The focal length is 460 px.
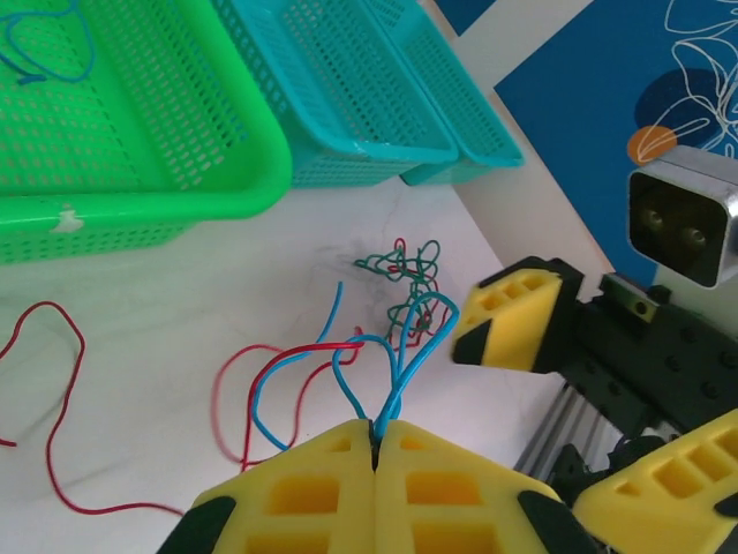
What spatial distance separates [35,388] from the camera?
21.7 centimetres

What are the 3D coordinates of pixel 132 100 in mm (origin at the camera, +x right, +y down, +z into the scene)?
(-175, -129, 332)

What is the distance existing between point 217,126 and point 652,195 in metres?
0.257

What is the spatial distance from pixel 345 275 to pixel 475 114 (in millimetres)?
470

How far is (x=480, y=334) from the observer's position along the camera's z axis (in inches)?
8.28

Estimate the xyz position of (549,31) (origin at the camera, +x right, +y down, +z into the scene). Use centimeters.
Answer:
(28.0, -38.1, 70.0)

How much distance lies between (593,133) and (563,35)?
0.159m

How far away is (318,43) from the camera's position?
0.572m

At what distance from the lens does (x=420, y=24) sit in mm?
783

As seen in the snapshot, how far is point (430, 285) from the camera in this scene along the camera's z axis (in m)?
0.530

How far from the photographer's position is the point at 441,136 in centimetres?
51.4

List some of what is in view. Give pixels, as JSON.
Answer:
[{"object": "looped blue wire", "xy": [404, 376]}, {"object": "red wire", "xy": [254, 386]}]

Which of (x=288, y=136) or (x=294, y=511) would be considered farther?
(x=288, y=136)

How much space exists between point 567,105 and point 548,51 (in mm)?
91

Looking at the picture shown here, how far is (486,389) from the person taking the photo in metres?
0.501

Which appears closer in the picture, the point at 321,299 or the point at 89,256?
the point at 89,256

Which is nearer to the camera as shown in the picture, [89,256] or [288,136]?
[89,256]

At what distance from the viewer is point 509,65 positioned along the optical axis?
740mm
